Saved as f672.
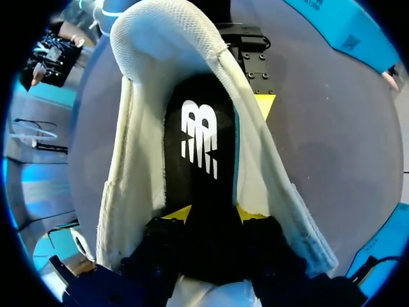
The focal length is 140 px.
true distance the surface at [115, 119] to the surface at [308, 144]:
10.3 inches.
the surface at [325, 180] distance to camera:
4.6 inches.
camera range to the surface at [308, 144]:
4.8 inches.
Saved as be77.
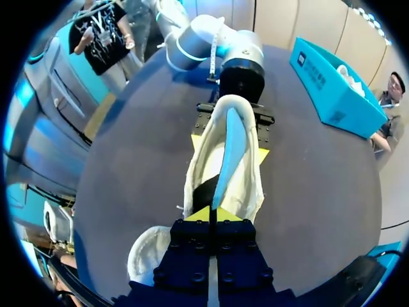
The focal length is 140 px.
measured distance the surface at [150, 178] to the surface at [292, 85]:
18.4 inches.
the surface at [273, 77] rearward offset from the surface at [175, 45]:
4.2 inches.
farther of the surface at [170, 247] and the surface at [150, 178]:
The surface at [150, 178].
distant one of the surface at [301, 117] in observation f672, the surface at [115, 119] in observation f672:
The surface at [115, 119] in observation f672.
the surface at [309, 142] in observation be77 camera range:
9.7 inches.
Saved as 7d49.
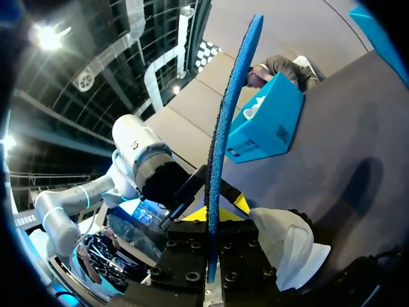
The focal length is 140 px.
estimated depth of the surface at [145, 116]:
200.7 inches.
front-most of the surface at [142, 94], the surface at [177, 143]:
The surface at [177, 143].
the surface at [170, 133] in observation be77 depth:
10.4 inches.
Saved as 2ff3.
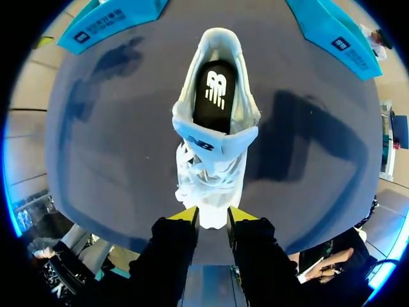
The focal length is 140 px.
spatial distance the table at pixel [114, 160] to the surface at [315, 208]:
19.7 inches.
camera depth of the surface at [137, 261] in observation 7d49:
64.8 inches.
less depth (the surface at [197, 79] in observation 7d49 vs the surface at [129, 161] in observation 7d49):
The surface at [129, 161] in observation 7d49.
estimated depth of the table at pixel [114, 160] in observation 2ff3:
9.1 inches.
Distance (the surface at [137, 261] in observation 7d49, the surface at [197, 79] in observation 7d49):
145.4 inches.
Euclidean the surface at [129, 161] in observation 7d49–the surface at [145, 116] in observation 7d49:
232.1 inches.
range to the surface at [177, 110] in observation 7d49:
85.3 inches.
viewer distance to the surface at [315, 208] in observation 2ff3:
10.3 inches.
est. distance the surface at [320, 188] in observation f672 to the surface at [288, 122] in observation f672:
3.3 inches.
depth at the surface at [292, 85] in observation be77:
13.1 inches.
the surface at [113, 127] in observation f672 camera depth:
6.3 inches.
